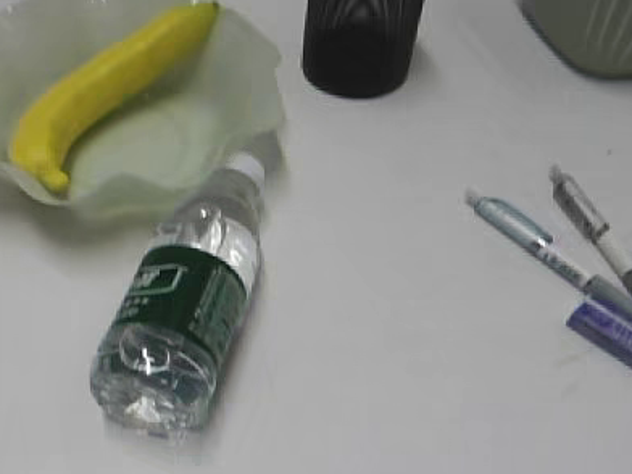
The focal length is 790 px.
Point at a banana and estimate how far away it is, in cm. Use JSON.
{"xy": [123, 70], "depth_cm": 51.5}
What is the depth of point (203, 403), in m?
0.375
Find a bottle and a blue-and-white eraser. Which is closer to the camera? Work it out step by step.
Bottle: pixel (163, 349), depth ≈ 36.2 cm
Blue-and-white eraser: pixel (607, 328), depth ≈ 42.5 cm
Comparison: 36.2 < 42.5
Closer: bottle
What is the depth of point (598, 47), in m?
0.552
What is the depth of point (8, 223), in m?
0.484
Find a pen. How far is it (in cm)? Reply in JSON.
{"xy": [568, 192], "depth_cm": 49.0}
